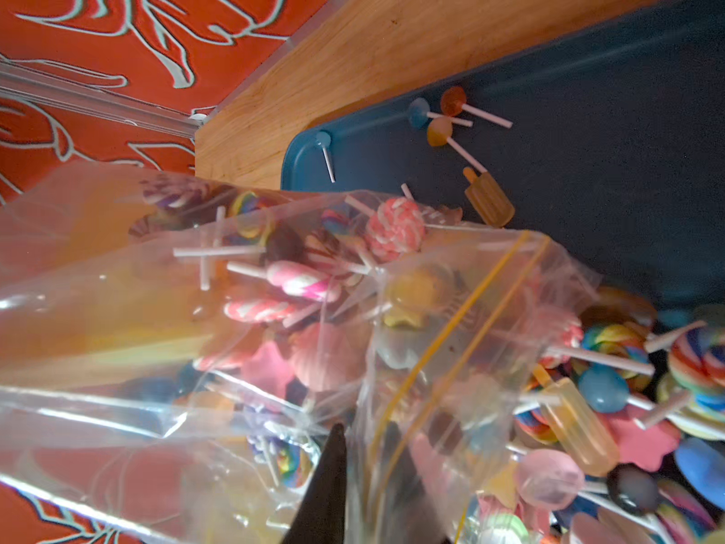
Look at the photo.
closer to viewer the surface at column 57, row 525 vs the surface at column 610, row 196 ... surface at column 610, row 196
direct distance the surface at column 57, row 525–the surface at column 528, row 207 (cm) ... 82.3
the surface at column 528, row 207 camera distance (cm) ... 14.6
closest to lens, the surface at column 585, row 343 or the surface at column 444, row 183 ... surface at column 585, row 343
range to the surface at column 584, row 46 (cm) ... 12.7
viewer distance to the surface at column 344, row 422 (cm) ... 9.8
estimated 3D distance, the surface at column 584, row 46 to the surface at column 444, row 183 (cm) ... 8.2
